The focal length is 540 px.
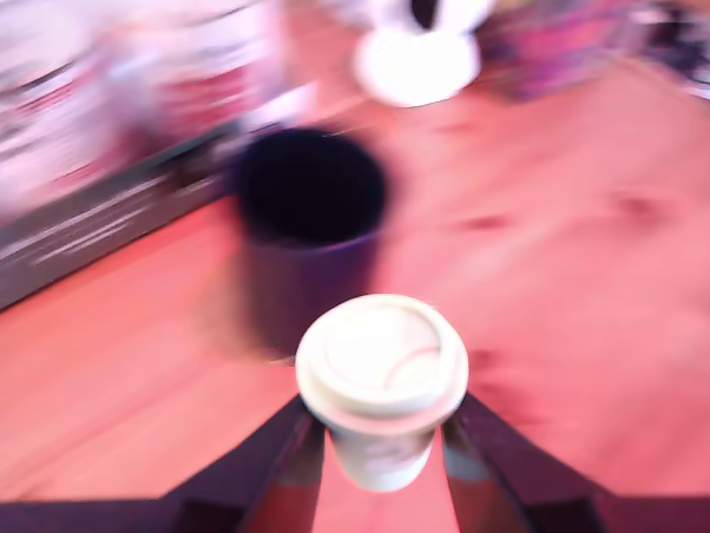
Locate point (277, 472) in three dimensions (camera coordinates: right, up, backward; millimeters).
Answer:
(-13, -35, -90)

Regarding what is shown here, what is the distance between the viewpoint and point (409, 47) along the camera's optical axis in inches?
15.93

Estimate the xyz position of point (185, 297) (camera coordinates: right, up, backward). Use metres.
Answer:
(-0.097, -0.018, -0.308)

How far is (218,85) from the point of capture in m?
0.299

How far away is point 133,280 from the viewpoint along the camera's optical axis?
0.312 metres

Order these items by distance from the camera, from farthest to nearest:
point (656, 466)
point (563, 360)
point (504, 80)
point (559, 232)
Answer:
point (504, 80), point (559, 232), point (563, 360), point (656, 466)

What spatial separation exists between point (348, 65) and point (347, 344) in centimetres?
40.3

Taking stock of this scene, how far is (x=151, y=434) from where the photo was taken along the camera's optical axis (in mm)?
259

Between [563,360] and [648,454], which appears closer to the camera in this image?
[648,454]

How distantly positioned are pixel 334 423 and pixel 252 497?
0.021 metres

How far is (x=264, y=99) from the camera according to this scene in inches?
12.79

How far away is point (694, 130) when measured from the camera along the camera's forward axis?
43.2 centimetres

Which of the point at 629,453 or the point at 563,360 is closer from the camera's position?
the point at 629,453

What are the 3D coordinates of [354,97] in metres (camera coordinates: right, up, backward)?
(0.000, 0.136, -0.433)

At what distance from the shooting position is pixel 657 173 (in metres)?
0.397

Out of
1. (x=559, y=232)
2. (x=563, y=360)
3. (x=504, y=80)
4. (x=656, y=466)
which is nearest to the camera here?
(x=656, y=466)

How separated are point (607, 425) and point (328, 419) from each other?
0.751 ft

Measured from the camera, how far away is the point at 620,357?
0.299 metres

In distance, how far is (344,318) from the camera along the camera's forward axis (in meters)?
0.108

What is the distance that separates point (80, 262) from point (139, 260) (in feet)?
0.102

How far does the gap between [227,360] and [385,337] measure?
19.9 centimetres

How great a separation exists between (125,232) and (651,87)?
43.9cm

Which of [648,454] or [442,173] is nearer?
[648,454]
